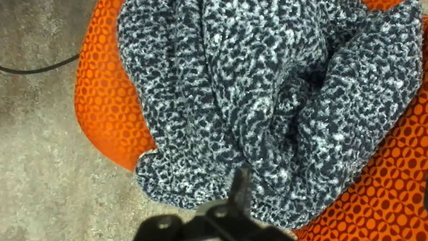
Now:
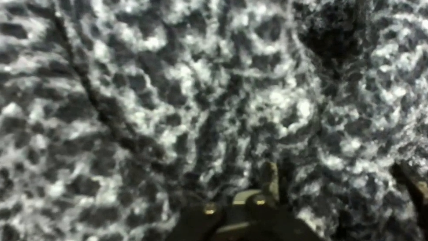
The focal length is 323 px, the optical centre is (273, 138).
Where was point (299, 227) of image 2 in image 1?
on the gripper
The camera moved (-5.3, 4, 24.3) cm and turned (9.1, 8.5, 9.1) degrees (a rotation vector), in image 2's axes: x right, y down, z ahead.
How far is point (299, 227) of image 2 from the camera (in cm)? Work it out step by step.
In image 1: it moves with the camera, so can't triangulate
Estimated depth: about 9.9 cm
